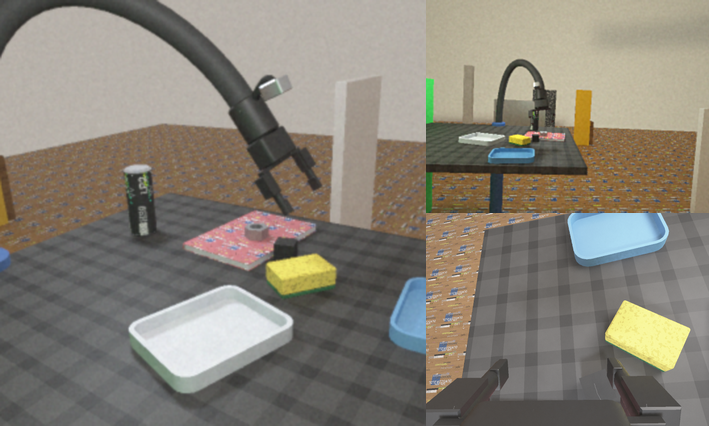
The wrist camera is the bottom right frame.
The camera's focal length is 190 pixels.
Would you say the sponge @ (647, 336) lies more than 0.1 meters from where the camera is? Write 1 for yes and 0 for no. 1
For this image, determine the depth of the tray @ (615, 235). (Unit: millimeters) 337 millimeters
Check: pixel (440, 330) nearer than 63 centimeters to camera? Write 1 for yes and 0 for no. 0
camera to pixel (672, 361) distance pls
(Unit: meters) 0.215 meters
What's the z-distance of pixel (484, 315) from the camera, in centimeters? 32.4 centimeters
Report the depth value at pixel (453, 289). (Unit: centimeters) 122.5 centimeters
